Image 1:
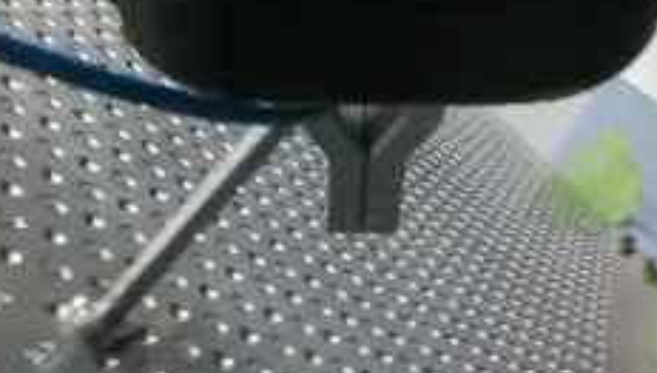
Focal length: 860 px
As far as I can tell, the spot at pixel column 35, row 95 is 30 cm from the camera.
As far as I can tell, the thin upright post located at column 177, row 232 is 22 cm from the camera.
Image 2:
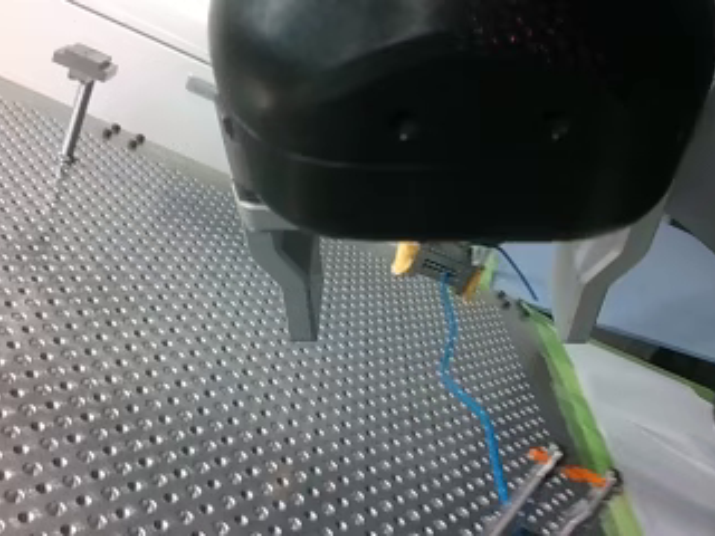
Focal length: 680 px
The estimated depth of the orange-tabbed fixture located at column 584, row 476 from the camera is 25 cm.
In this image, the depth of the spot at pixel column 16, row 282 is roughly 48 cm.
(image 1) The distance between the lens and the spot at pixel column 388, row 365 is 33 cm.
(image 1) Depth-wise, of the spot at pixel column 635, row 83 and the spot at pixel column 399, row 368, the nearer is the spot at pixel column 399, row 368.
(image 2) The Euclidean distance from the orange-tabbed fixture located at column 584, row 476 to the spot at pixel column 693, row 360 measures 85 cm.
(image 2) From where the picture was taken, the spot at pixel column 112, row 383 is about 44 cm away.
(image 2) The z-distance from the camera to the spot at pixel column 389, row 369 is 60 cm.
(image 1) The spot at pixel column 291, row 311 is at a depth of 31 cm.
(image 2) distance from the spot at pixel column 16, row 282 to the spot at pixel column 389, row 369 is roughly 30 cm
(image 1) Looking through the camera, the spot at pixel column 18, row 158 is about 27 cm away.
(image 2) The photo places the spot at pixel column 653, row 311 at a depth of 103 cm.
